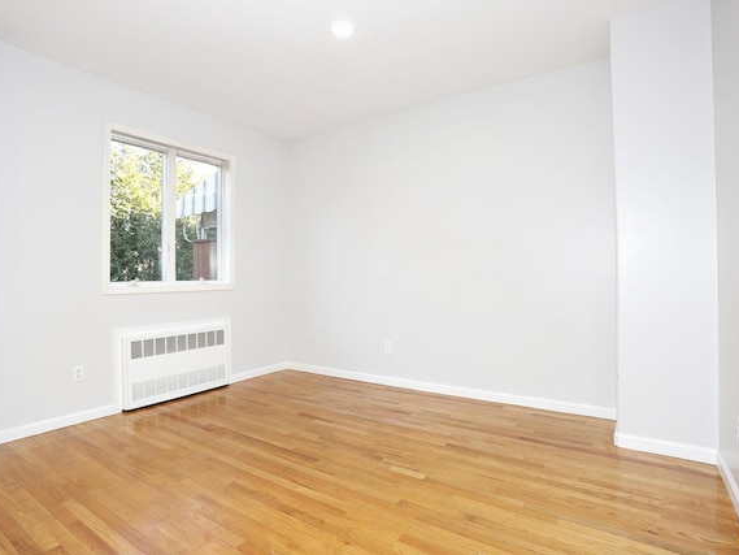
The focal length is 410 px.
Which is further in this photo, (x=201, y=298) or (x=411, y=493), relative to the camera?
(x=201, y=298)

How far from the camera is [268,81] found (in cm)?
350

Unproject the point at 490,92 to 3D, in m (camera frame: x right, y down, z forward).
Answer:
(1.09, -1.65, 3.63)

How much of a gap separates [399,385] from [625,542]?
2.60m

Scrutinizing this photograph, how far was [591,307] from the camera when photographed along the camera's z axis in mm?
3158

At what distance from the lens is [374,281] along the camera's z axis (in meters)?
4.35

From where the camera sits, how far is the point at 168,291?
152 inches

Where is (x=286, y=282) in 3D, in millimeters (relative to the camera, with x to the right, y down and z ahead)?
(-1026, 65, 5086)

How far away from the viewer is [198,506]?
6.63ft

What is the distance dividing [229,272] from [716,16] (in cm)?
436

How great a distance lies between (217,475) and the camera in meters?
2.34

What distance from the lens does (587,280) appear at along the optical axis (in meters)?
3.17

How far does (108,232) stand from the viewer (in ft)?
11.3

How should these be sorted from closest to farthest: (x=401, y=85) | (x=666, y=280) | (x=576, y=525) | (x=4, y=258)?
(x=576, y=525)
(x=666, y=280)
(x=4, y=258)
(x=401, y=85)

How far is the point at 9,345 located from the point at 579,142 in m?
4.49

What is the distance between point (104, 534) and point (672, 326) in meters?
3.18

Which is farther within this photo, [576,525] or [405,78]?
[405,78]

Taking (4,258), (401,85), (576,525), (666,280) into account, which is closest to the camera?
(576,525)

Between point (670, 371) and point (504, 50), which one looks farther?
point (504, 50)

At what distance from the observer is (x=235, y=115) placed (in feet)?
14.0

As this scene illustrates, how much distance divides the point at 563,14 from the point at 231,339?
13.2ft

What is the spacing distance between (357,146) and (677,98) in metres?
2.88

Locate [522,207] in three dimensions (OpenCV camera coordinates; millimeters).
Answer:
(1316, -601, 3466)
